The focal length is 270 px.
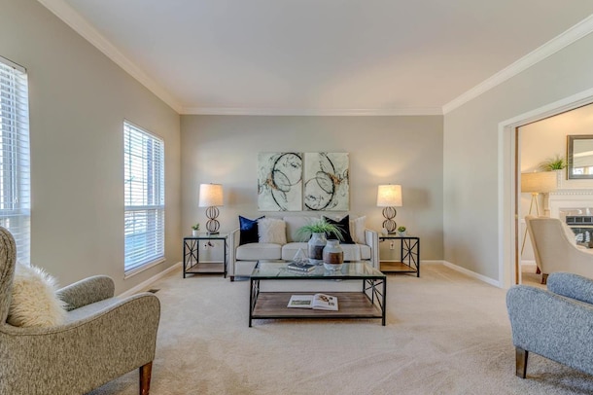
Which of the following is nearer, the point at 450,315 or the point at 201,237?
the point at 450,315

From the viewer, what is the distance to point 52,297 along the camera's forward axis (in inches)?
49.7

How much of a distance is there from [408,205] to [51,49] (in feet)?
15.4

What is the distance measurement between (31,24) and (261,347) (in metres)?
2.84

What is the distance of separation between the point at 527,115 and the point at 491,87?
2.36 ft

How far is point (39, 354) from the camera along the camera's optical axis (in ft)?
3.70

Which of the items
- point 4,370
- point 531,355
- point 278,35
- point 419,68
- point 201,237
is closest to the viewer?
point 4,370

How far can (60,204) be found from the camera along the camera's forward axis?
7.12 feet

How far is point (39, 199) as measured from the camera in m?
1.98

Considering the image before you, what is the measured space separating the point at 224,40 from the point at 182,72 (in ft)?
3.16

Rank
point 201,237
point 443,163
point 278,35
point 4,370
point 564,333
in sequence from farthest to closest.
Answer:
point 443,163 → point 201,237 → point 278,35 → point 564,333 → point 4,370

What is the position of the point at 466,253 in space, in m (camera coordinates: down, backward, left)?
(0.82, -4.02, -2.49)

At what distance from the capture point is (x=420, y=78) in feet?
11.1

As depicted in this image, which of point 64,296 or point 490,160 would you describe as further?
point 490,160

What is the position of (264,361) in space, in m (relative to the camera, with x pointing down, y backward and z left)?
(1.11, -1.85, 0.22)

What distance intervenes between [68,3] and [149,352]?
2.62m

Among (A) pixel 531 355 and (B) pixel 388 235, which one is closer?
(A) pixel 531 355

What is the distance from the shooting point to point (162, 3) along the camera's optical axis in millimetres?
2075

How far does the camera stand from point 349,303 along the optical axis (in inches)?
103

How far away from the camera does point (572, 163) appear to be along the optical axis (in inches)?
171

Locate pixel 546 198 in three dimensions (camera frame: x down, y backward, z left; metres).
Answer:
(0.02, -4.37, -3.98)

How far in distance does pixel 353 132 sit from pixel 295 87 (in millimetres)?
1408

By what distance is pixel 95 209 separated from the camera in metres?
2.58
